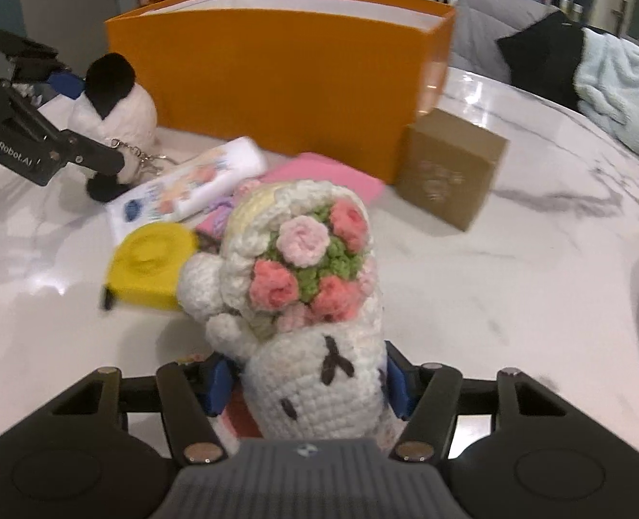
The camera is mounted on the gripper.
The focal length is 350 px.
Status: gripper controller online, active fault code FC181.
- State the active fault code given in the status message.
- FC181
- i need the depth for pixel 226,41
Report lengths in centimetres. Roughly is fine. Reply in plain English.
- Depth: 22 cm.
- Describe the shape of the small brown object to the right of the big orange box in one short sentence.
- It is a small box with flat sides and straight edges.
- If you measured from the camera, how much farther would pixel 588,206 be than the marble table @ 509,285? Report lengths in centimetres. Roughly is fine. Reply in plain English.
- It's 6 cm farther away.
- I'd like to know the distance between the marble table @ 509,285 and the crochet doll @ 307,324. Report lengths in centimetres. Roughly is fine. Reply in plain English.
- About 16 cm apart.
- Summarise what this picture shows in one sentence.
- A black gripper holds a white crocheted toy with pink flowers above a marble-look table, with an orange box, a small brown box, a white tube and a yellow item behind it, and another robot gripper at the left.
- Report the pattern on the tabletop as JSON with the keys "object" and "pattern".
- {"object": "tabletop", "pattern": "grey marble veining on white"}
